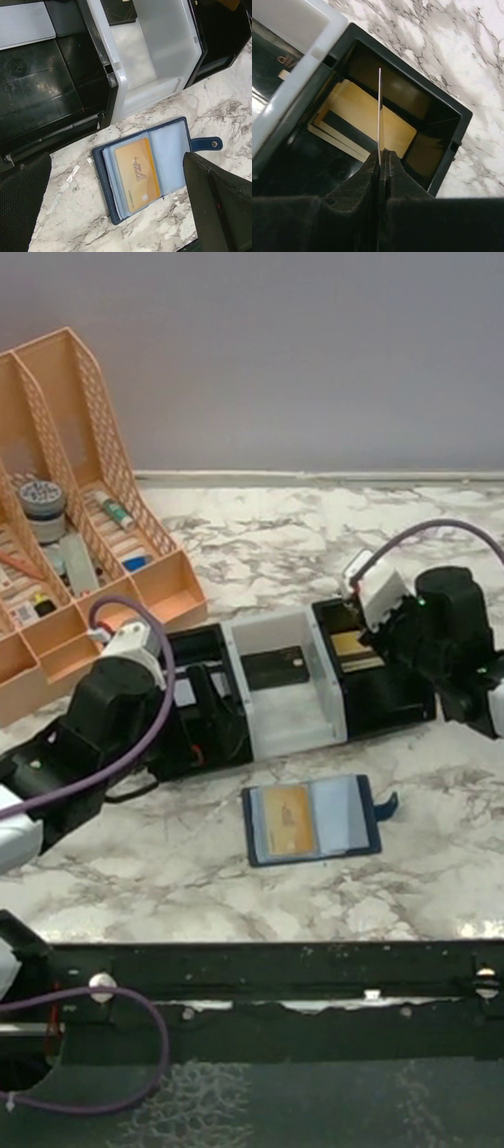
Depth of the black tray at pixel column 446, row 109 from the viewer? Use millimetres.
197

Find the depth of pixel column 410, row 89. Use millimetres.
201

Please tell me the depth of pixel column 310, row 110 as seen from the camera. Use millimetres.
185

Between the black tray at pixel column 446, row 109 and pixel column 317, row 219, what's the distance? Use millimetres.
177

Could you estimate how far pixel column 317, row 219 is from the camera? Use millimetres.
34

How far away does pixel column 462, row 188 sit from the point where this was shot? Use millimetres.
272

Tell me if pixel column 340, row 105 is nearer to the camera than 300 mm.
Yes.

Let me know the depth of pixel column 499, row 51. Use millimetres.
316

